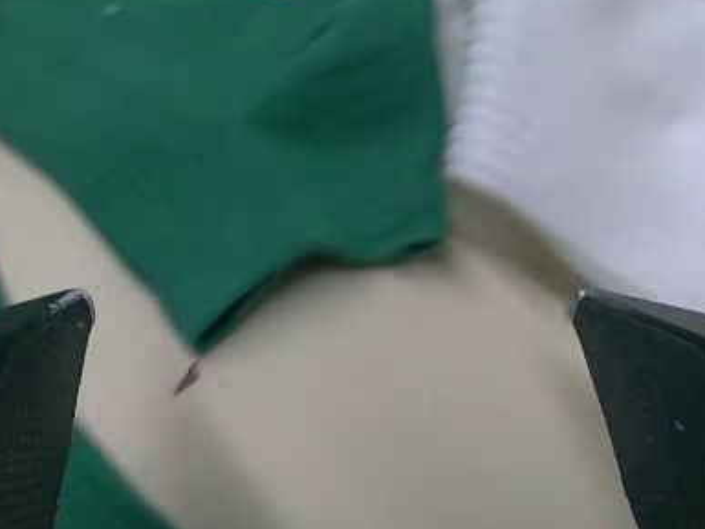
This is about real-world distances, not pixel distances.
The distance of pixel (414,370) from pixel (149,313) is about 5.4 cm.
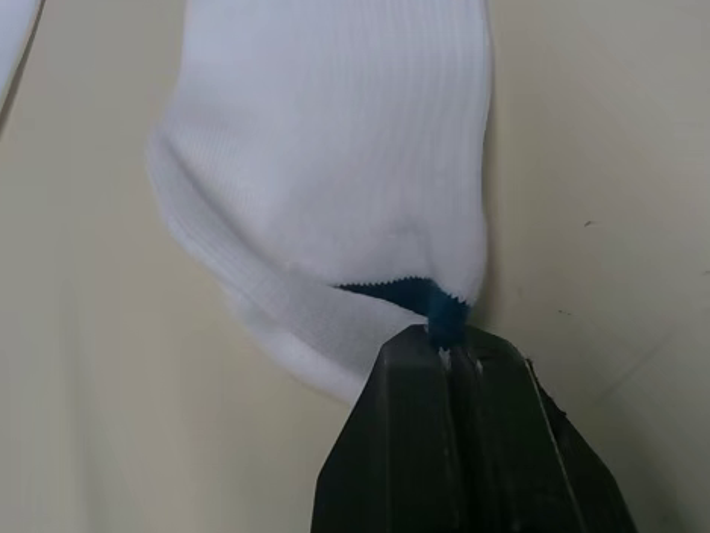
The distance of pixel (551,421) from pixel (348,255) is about 5.0 cm.
